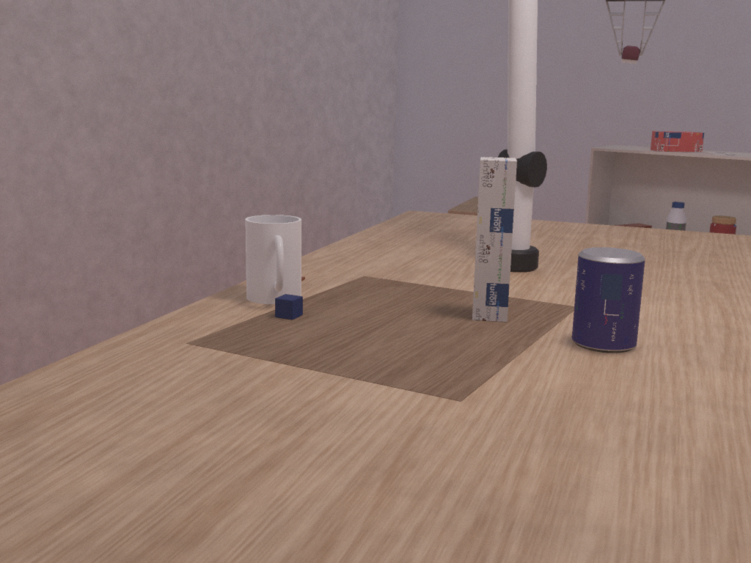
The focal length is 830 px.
(1) Work out how far the can at pixel (608, 299) is from the camera's viewpoint.
A: 0.600 m
B: 0.925 m
Solution: B: 0.925 m
(2) Work out how far the cube at pixel (288, 306) is from the camera's viewpoint.
A: 0.566 m
B: 1.916 m
C: 1.041 m
Solution: C: 1.041 m
(3) Work out how far the plug at pixel (630, 54) is from the camera's viewpoint.
A: 2.530 m
B: 1.554 m
Solution: B: 1.554 m
